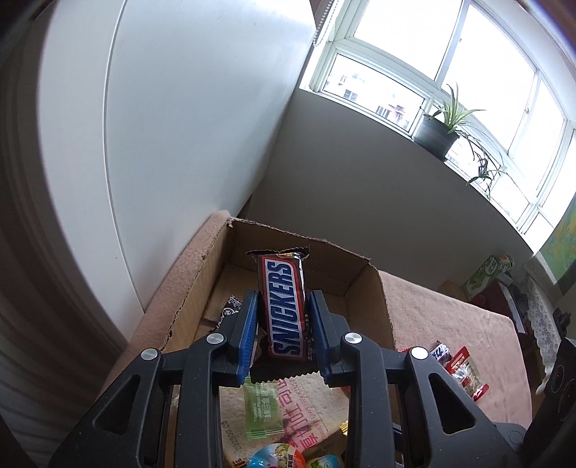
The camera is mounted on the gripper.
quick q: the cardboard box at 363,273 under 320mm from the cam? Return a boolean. true
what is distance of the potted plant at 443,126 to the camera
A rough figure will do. approximately 502mm
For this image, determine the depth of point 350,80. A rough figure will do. approximately 1063mm
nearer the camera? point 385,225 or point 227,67 point 227,67
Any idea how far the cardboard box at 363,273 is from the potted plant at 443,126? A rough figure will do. approximately 637mm
